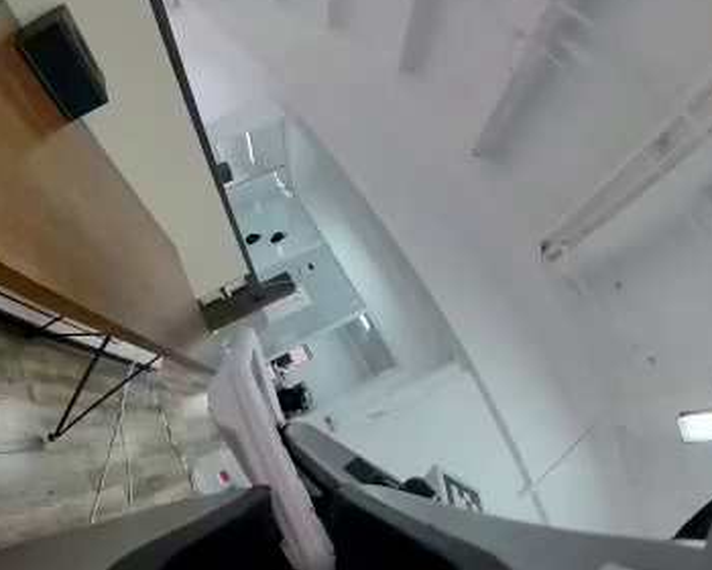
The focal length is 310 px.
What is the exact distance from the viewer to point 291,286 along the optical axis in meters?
2.42

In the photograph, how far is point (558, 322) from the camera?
8.554ft

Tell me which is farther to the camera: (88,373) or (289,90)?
(289,90)

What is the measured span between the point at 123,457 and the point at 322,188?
4291mm

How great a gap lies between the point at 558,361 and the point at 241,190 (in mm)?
4803

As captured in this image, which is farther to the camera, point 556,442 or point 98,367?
point 556,442

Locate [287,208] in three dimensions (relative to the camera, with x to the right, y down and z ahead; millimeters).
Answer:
(-1108, -1292, 5054)

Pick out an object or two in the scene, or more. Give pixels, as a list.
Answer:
- thin white calculator [243, 408]

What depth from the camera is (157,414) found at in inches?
67.75

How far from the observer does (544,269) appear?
281.4 cm

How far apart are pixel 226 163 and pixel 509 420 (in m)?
3.50

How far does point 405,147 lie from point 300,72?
1739 millimetres

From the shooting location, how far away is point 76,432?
0.88 meters

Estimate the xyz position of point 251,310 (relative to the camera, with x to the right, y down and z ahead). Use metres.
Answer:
(-0.811, 0.185, 2.288)

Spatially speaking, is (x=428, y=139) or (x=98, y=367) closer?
(x=98, y=367)

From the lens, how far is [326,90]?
3453 mm

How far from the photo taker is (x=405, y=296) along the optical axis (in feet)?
14.42

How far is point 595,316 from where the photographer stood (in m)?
2.62
